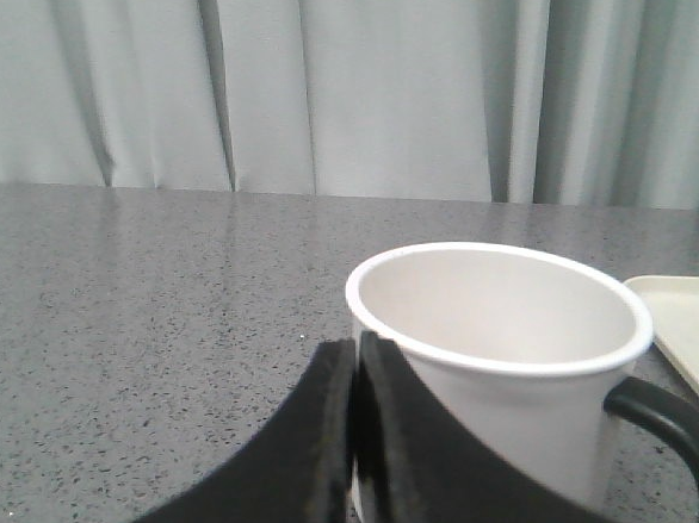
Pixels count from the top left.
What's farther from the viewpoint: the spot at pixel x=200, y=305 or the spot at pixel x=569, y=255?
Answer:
The spot at pixel x=569, y=255
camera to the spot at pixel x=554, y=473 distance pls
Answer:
164 mm
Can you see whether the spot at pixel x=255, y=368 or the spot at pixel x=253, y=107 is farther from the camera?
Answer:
The spot at pixel x=253, y=107
